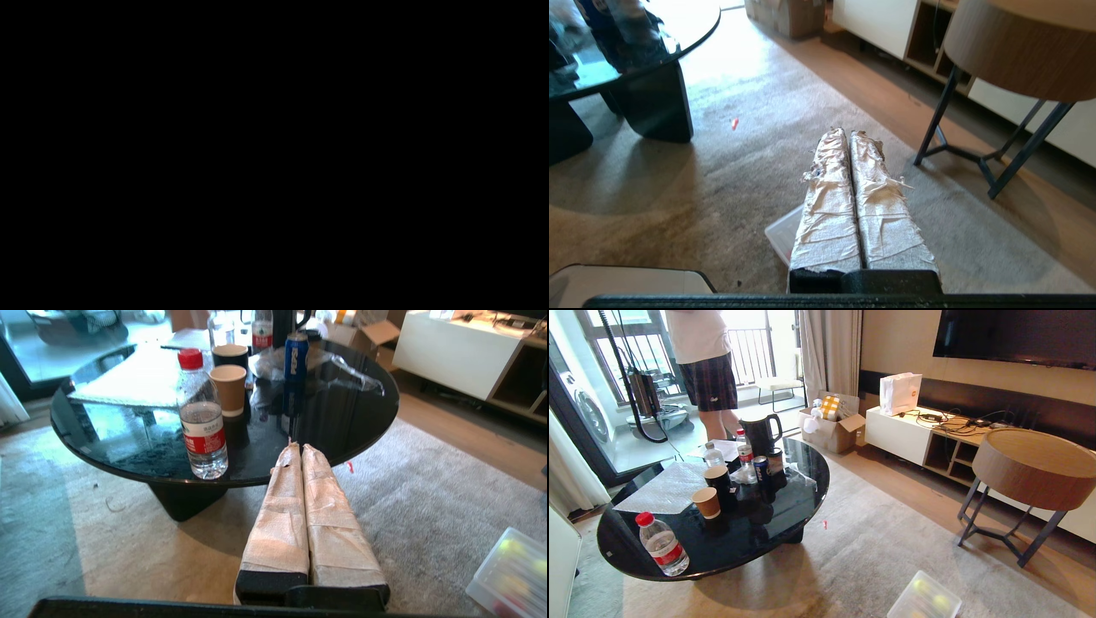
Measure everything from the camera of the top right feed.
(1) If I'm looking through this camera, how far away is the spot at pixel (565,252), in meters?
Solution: 0.759m
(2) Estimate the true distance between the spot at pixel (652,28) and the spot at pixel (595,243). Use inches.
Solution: 24.8in
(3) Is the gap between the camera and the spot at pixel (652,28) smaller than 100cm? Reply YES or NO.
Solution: YES
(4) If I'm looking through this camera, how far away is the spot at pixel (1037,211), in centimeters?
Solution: 93.6cm
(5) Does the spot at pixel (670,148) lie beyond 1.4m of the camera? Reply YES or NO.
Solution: NO
